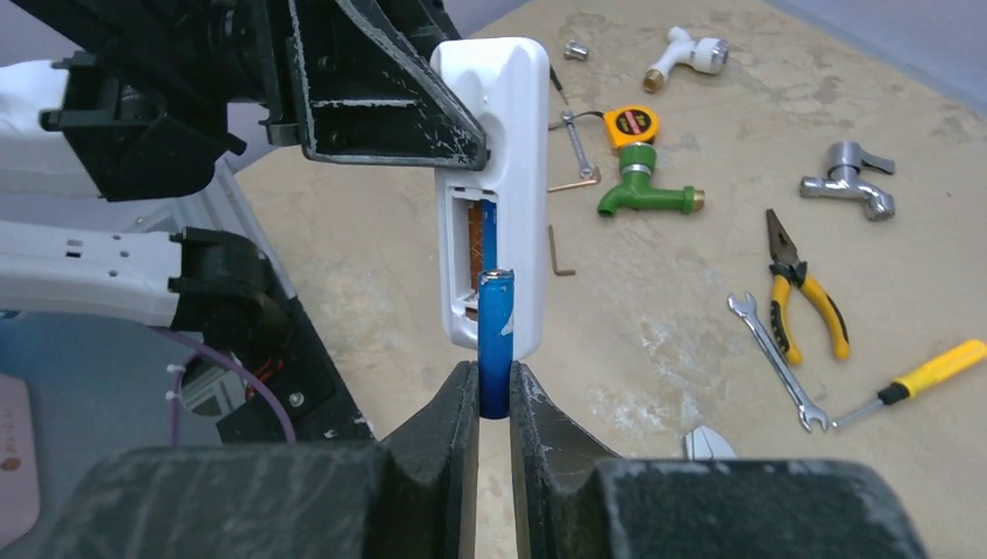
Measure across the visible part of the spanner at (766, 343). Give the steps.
Actual size ≈ 11.6 cm
Endpoints: (740, 301), (814, 419)
Apparent size = sqrt((814 - 740)^2 + (419 - 301)^2) = 139 px
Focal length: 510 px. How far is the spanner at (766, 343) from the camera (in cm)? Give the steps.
Distance = focal length * actual size / apparent size = 510 * 11.6 / 139 = 42.6 cm
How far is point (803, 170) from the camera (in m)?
0.531
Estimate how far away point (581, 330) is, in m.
0.483
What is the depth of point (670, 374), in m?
0.451
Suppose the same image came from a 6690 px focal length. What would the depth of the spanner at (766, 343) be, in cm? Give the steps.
Distance = focal length * actual size / apparent size = 6690 * 11.6 / 139 = 558.3 cm
